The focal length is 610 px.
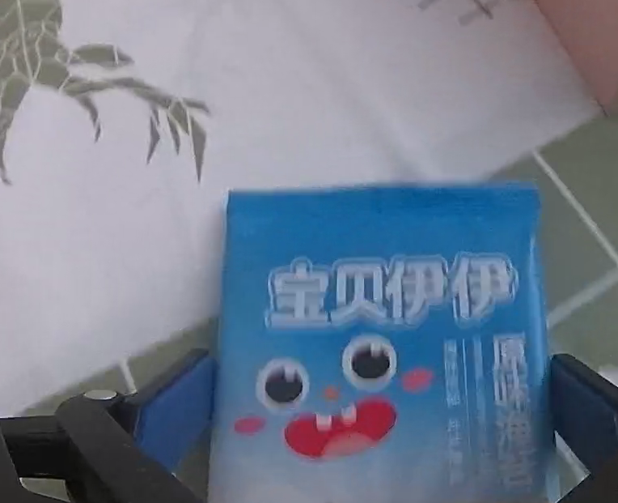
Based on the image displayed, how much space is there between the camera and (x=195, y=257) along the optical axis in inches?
7.07

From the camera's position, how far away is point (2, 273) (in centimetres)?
18.4

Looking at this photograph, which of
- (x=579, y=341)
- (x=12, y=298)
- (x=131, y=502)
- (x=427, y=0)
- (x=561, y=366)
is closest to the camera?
(x=131, y=502)

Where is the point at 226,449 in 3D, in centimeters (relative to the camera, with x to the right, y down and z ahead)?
(-2.0, 4.6, 13.5)

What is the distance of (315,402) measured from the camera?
137mm

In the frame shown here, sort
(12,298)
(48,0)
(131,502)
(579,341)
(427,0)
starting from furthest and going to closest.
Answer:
(48,0)
(427,0)
(12,298)
(579,341)
(131,502)

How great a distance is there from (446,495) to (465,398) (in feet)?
0.075

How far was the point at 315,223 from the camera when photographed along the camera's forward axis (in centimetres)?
15.5

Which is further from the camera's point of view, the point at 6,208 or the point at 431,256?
the point at 6,208

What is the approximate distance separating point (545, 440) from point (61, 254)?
0.497ft

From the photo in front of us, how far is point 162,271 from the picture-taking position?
0.586ft

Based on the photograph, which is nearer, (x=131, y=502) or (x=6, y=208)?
(x=131, y=502)

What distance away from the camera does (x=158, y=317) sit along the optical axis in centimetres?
17.2

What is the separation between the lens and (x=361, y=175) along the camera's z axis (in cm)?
18.5

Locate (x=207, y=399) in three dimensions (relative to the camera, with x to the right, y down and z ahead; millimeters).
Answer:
(-24, 34, 136)

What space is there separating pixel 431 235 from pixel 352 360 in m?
0.037

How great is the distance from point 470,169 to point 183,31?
12.1cm

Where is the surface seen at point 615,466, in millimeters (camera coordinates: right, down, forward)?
(41, 30, 72)

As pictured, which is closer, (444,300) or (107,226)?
(444,300)

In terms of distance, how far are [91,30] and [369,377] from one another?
0.181m

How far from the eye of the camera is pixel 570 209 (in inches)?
6.83

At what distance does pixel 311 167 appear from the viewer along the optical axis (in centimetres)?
18.8

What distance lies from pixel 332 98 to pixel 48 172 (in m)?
0.103
